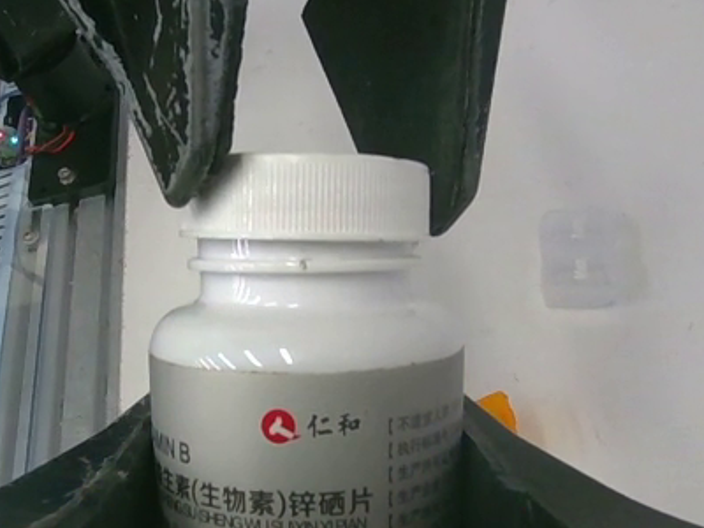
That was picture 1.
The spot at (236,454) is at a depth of 8.9 cm.
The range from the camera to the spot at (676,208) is 43.1 cm.
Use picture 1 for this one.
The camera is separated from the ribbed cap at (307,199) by 9.2 cm.
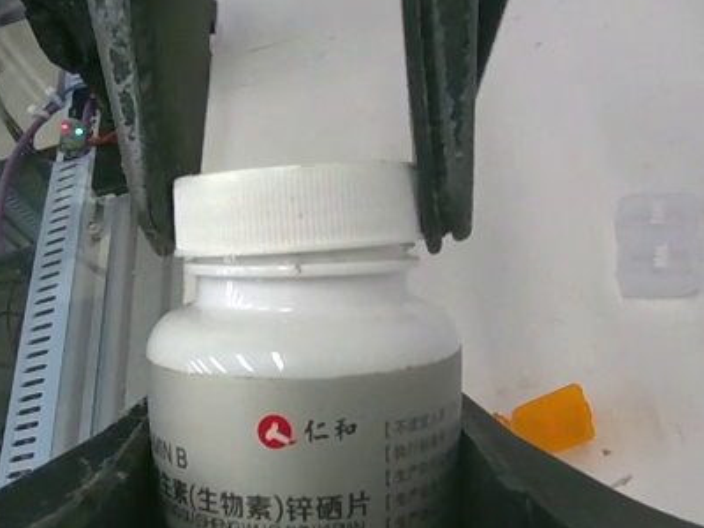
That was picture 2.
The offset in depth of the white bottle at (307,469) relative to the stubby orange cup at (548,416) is -23.6 cm.
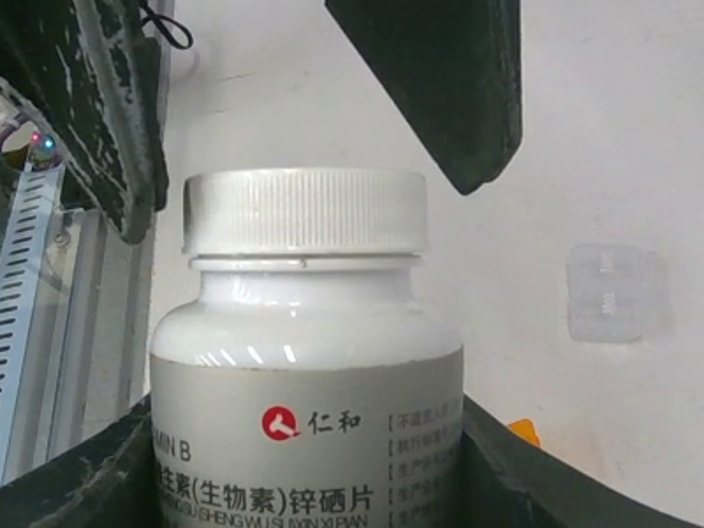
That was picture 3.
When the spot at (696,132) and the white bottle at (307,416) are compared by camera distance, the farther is the spot at (696,132).
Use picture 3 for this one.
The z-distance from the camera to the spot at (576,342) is 40.8 cm.
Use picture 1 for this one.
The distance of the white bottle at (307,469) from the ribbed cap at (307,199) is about 3.6 cm.
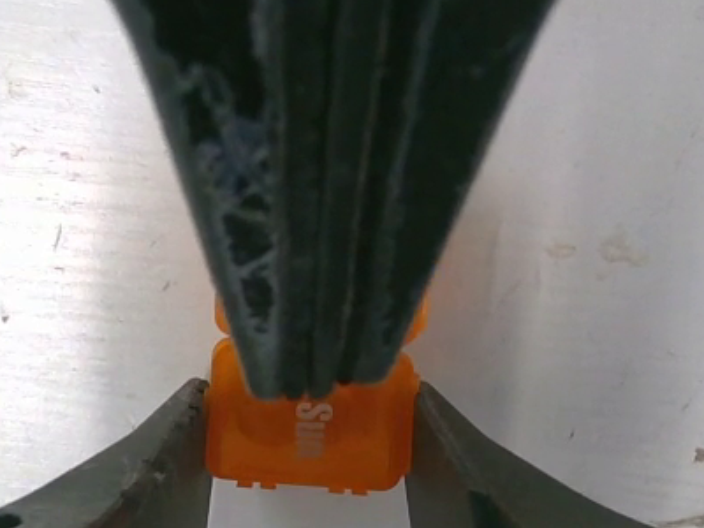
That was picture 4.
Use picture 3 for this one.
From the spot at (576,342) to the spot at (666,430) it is 6.9 cm.
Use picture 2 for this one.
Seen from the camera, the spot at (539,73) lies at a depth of 49.7 cm.
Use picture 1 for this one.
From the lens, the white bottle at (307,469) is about 8.8 cm away.
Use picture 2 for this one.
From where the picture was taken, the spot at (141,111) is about 10.2 cm away.
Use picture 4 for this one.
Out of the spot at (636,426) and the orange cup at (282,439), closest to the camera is the orange cup at (282,439).
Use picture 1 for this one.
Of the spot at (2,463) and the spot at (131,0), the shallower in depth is the spot at (131,0).
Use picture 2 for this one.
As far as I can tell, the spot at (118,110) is 10.3 cm from the camera.
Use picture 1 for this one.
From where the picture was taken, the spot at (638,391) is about 36.9 cm away.
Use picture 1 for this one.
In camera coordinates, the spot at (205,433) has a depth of 9.1 cm.
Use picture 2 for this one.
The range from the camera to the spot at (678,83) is 46.4 cm.
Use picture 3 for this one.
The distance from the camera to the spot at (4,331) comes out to 47.3 cm.
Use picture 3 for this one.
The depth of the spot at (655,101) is 51.8 cm.
